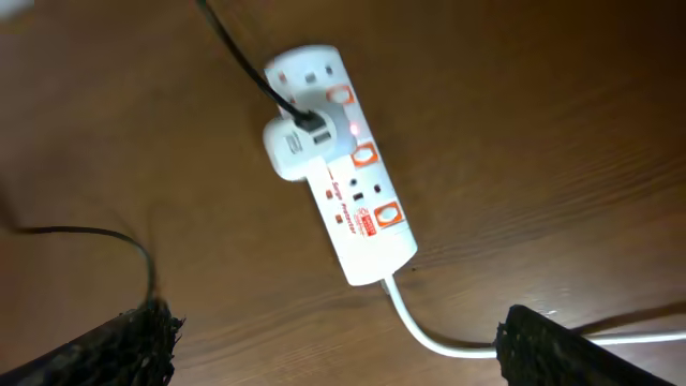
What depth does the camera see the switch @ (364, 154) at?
11.5 inches
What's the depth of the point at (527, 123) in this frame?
11.8 inches
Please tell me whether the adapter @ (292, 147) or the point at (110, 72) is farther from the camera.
The point at (110, 72)
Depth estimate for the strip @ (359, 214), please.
11.5 inches
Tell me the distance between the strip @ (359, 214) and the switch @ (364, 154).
2.0 inches
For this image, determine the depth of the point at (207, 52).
13.4 inches
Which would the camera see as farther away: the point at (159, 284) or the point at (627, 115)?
The point at (159, 284)
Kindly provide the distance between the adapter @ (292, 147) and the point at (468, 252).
7.0 inches
